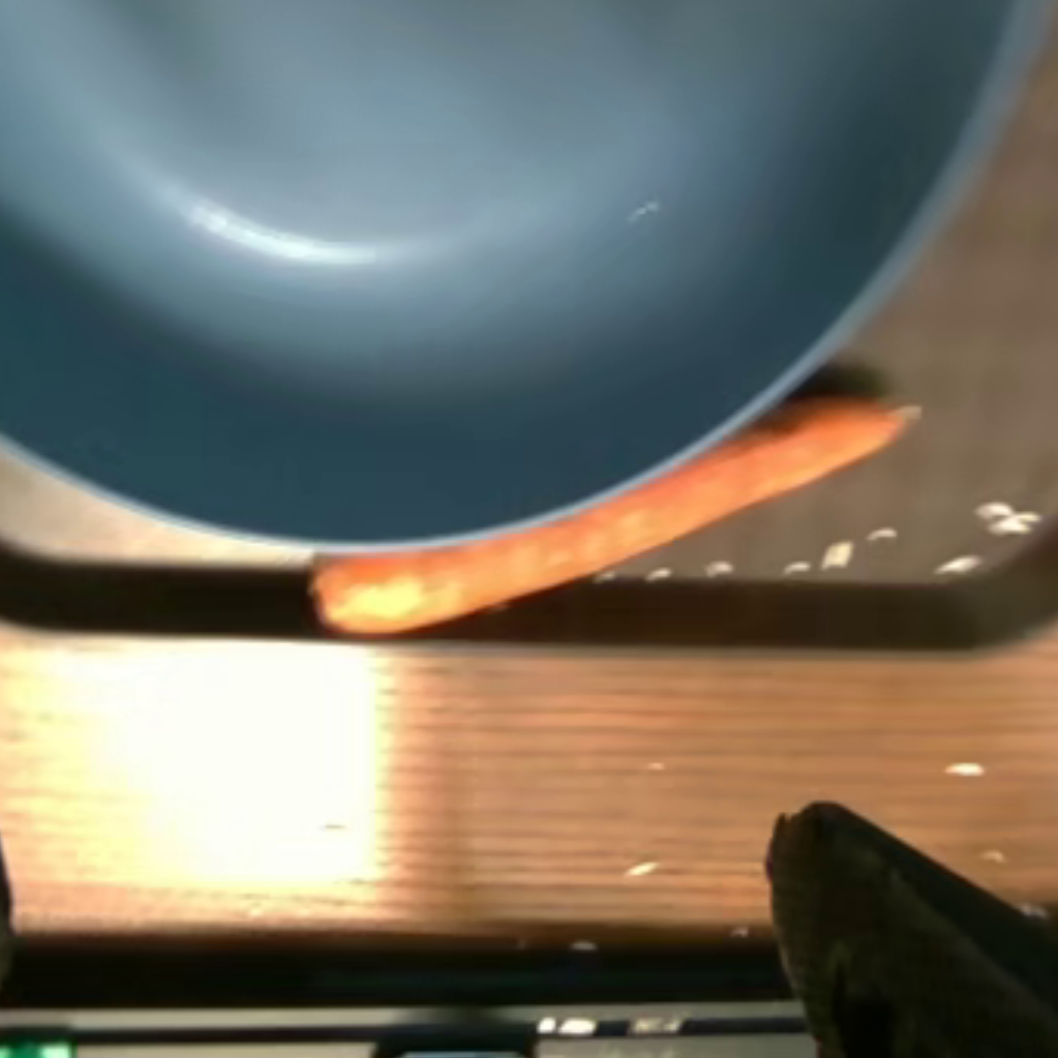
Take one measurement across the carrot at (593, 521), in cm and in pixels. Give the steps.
True size ≈ 13.0 cm
Opposite edges: (320, 613), (900, 419)
Size in the image = √((900 - 320)² + (613 - 419)²) = 612 px
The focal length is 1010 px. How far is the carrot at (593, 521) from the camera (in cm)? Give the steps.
Distance = focal length · true size / size in the image = 1010 · 13.0 / 612 = 21.5 cm
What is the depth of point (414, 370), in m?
0.199
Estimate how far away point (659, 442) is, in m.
0.173
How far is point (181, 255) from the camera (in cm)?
19.6
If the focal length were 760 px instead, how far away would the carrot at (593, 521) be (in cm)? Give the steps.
Distance = focal length · true size / size in the image = 760 · 13.0 / 612 = 16.1 cm
